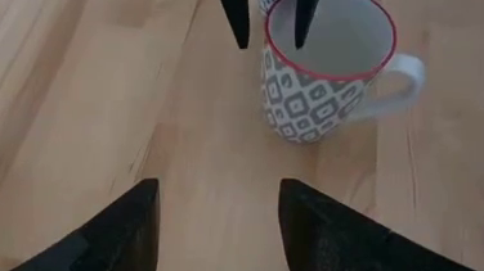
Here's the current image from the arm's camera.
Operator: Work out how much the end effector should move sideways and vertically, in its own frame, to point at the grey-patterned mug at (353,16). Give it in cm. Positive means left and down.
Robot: (-10.7, -3.1)
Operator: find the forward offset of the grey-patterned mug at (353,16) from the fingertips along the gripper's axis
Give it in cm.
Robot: 20.9
